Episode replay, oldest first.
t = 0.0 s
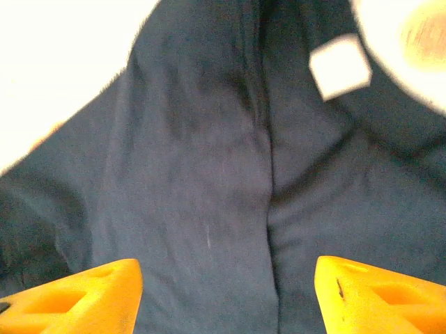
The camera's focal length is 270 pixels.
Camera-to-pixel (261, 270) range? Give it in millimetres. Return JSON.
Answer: {"value_mm": 194}
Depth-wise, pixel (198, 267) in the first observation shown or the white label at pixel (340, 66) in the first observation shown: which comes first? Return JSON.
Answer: {"value": "white label at pixel (340, 66) in the first observation shown"}
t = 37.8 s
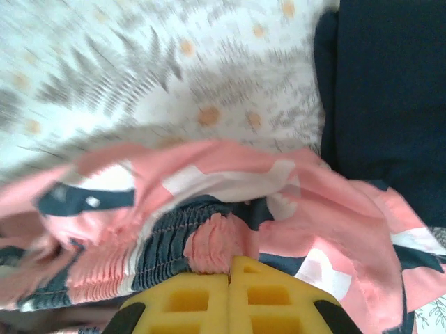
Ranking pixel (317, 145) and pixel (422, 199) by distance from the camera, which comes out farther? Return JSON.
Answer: {"value": "pixel (317, 145)"}
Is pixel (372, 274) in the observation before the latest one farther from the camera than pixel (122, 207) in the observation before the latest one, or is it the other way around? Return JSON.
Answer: {"value": "pixel (122, 207) in the observation before the latest one"}
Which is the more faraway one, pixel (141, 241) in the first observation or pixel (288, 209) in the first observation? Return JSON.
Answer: {"value": "pixel (141, 241) in the first observation"}
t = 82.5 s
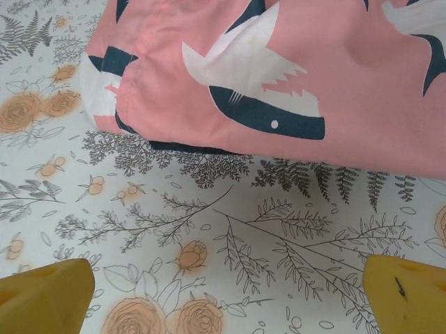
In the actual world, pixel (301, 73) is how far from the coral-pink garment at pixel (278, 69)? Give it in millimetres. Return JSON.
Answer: {"value_mm": 12}
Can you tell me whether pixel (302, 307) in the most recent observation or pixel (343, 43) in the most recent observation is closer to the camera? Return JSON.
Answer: {"value": "pixel (343, 43) in the most recent observation"}
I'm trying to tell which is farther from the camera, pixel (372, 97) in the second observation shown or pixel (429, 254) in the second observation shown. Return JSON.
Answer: {"value": "pixel (372, 97) in the second observation shown"}
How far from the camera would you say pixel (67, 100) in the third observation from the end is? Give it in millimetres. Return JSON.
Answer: {"value_mm": 273}
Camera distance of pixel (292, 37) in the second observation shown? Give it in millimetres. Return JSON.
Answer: {"value_mm": 283}
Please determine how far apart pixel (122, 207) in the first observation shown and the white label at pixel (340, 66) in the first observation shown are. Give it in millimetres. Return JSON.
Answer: {"value_mm": 212}
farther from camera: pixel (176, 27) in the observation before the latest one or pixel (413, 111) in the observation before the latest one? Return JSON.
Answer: {"value": "pixel (176, 27) in the observation before the latest one"}
